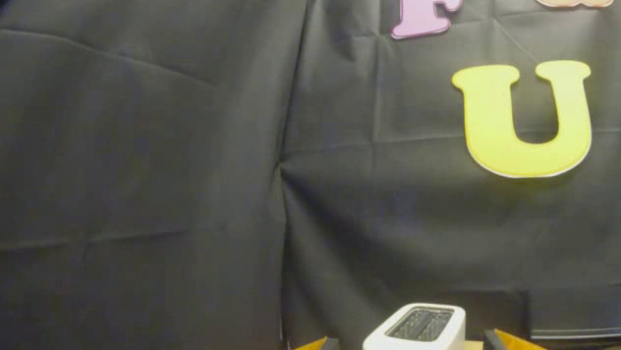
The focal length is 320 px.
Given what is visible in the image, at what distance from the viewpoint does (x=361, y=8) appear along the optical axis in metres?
1.007

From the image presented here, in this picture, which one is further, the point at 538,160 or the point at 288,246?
the point at 288,246

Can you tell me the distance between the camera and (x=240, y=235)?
2.455ft

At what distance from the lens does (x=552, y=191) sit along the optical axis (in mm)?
530

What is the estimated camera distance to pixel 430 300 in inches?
25.95

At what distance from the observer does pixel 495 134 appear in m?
0.628

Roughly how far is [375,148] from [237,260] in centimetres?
47.3

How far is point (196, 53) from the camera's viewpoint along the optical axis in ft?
2.473

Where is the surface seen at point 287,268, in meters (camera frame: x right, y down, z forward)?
(-0.077, 0.302, 0.876)

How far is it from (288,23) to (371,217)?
865 millimetres

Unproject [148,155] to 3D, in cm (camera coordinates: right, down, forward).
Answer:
(-35.9, -5.2, 62.4)

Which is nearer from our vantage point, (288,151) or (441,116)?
(441,116)

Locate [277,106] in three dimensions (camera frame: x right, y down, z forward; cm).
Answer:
(-10.8, -23.3, 93.8)

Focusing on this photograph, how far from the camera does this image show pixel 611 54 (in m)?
0.465

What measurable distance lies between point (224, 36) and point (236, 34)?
0.049 m

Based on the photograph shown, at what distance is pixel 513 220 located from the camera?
0.575 meters

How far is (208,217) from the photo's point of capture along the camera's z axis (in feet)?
2.302

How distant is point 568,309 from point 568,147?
1.359 feet

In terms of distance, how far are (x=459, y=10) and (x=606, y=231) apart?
32.75 inches

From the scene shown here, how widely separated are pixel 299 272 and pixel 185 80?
2.162ft

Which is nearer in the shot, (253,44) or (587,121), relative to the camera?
(587,121)
